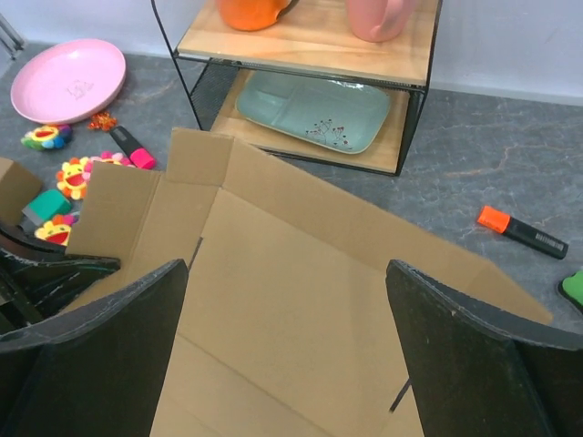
From the fingertips, the distance to the orange marker at (521, 232) comes to 408mm.
